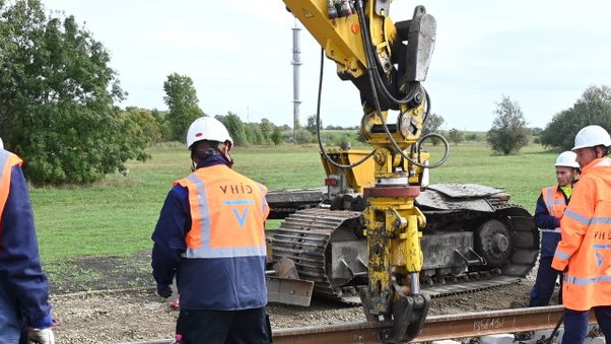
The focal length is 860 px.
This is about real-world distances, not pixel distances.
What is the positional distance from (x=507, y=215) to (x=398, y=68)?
5240 mm

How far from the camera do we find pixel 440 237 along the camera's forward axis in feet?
36.0

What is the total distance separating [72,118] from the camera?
32.5 m

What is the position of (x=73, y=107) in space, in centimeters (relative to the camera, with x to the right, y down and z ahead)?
(-858, -236, 3279)

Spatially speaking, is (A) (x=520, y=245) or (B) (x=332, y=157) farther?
(A) (x=520, y=245)

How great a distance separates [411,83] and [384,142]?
1.95 ft

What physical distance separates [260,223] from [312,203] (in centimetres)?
613

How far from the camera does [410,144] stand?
702cm

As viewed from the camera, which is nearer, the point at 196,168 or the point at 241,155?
the point at 196,168

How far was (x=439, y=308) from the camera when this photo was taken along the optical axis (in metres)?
9.99

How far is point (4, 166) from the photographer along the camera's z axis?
3.49 metres

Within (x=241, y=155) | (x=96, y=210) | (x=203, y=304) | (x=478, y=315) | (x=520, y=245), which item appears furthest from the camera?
(x=241, y=155)

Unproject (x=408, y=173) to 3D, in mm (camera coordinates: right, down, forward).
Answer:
(849, 12, 7044)

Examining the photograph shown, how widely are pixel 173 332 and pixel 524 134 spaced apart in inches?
2359

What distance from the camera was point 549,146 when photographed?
6652 centimetres

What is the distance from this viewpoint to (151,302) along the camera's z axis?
975 cm

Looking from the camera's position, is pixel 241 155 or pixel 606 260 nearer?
pixel 606 260

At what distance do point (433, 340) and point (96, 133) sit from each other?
27.9 meters

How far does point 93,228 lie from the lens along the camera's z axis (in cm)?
1811

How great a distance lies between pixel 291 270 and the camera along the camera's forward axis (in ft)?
31.7

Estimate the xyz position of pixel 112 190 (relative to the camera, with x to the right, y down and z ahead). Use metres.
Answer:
(-6.78, 0.68, 30.74)

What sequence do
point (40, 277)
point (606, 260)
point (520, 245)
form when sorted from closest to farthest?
point (40, 277), point (606, 260), point (520, 245)

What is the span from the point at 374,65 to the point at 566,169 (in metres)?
3.23
